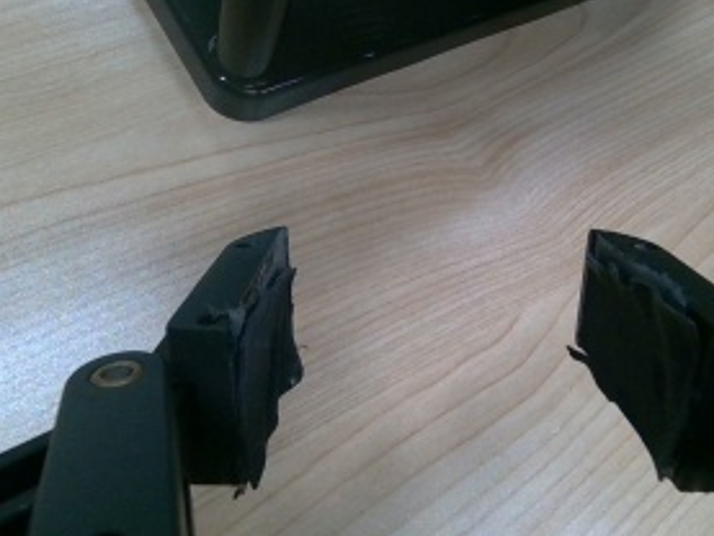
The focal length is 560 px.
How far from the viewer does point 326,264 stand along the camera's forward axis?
0.524 feet

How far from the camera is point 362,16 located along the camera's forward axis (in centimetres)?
17.7

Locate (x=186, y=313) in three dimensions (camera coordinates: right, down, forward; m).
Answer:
(-0.022, 0.006, 0.075)

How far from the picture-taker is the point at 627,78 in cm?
22.3

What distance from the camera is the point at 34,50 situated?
6.08 inches

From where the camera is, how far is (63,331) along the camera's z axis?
0.444 feet

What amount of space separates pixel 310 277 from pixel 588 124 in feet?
0.414

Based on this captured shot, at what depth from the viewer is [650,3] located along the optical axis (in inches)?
9.58

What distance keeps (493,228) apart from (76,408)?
142 millimetres

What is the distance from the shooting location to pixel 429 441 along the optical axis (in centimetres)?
15.3

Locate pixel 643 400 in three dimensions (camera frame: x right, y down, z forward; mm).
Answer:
(44, 20, 84)

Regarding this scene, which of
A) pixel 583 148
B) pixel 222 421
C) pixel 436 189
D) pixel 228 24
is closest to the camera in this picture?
pixel 222 421

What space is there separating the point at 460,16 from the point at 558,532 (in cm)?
16.7

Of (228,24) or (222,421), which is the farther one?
(228,24)

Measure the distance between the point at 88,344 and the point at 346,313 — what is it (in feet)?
0.213

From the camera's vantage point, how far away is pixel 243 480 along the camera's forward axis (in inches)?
3.04

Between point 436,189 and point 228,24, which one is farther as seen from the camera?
point 436,189

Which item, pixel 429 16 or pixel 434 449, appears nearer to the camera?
pixel 434 449

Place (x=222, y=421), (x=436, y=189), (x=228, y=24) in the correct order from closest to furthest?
1. (x=222, y=421)
2. (x=228, y=24)
3. (x=436, y=189)

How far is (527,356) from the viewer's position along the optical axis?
169 mm

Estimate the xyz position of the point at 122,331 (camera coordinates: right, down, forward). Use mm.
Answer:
(-57, 15, 139)

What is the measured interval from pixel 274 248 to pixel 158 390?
0.111 ft

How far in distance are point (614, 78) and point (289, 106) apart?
0.137 m
